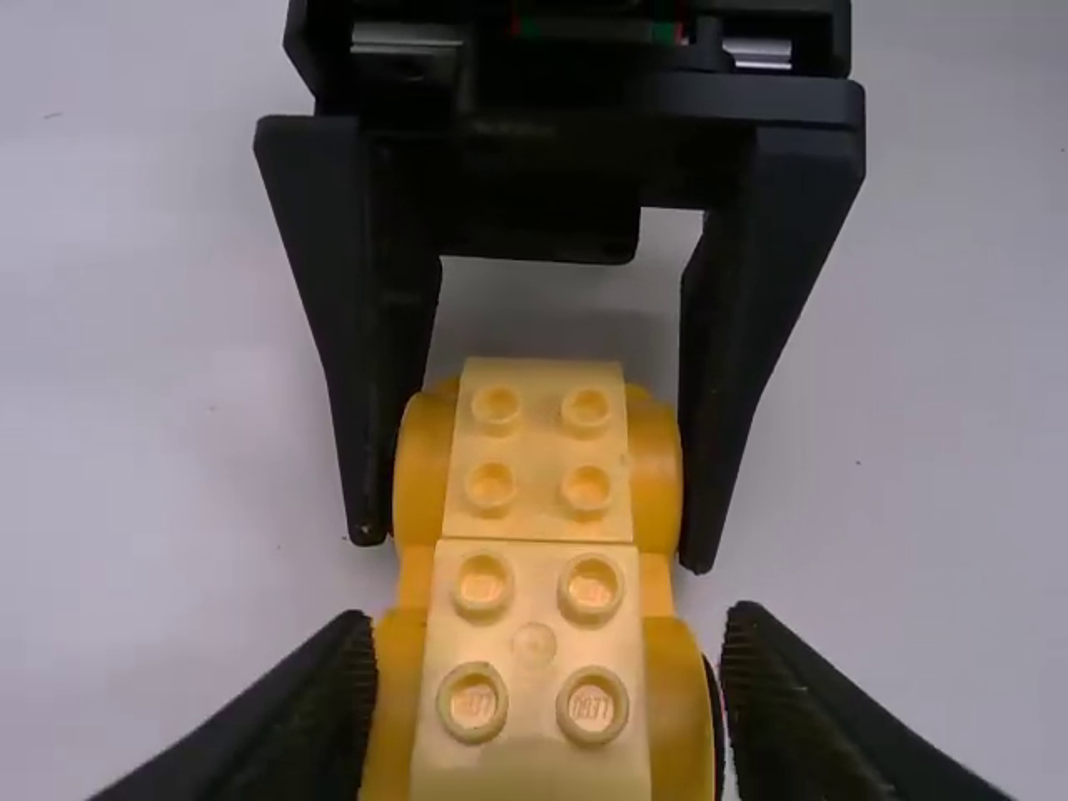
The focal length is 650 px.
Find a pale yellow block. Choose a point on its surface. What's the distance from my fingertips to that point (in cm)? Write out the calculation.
Where the fingertips would meet: pixel (551, 643), depth ≈ 9.5 cm
Pale yellow block: pixel (531, 701), depth ≈ 9.0 cm
Ahead = object depth - fingertip depth = 9.0 - 9.5 = -0.5 cm
Right of the fingertips ≈ -0.3 cm
Down from the fingertips ≈ 0.6 cm
Distance = √(ahead² + right² + down²) = √((-0.5)² + (-0.3)² + 0.6²) = 0.8 cm
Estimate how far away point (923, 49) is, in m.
0.290
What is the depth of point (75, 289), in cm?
18.7
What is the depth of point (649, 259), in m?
0.203
